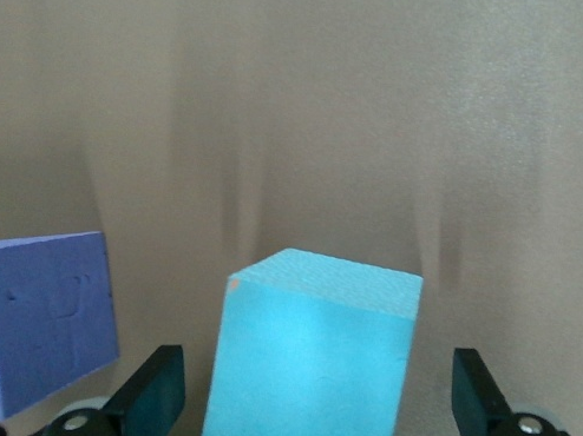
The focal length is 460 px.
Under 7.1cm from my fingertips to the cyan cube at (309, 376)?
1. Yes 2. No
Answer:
1.
